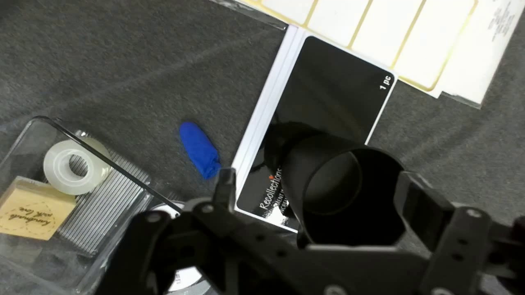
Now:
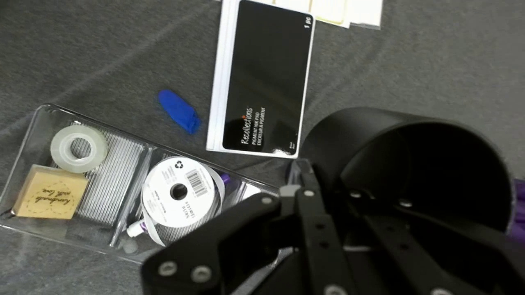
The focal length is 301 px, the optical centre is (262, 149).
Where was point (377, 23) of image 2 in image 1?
[478, 100]
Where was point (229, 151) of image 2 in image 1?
[243, 212]
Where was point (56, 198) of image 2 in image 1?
[35, 218]
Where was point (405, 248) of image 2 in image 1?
on the gripper
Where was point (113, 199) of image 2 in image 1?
[101, 227]
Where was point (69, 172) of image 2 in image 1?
[57, 191]
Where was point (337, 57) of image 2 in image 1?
[412, 130]
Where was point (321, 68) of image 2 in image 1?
[387, 139]
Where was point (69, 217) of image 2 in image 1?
[47, 238]
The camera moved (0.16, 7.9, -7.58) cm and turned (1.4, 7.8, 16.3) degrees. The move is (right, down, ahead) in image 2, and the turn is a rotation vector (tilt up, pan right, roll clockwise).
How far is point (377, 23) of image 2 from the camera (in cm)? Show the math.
Match in image 1: (478, 100)
Lens distortion: small
With the camera's turn undone = (478, 100) rotated by (-1.4, -7.8, -16.3) degrees = (402, 63)
Parallax in y = 63 − 23 = 40 px
Pixels from centre = 63 − 149 = -86 px
Depth = (focal length × move down − pixels from centre × move ahead) / parallax = (301 × 7.9 − (-86) × (-7.58)) / 40 = (2377.9 − 651.88) / 40 = 1726.02 / 40 = 43.2 cm
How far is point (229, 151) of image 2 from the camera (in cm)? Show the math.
Match in image 1: (243, 212)
Lens distortion: small
With the camera's turn undone = (243, 212) rotated by (-1.4, -7.8, -16.3) degrees = (222, 229)
Parallax in y = 229 − 151 = 78 px
Pixels from centre = 229 − 149 = 80 px
Depth = (focal length × move down − pixels from centre × move ahead) / parallax = (301 × 7.9 − 80 × (-7.58)) / 78 = (2377.9 − (-606.4)) / 78 = 2984.3 / 78 = 38.3 cm
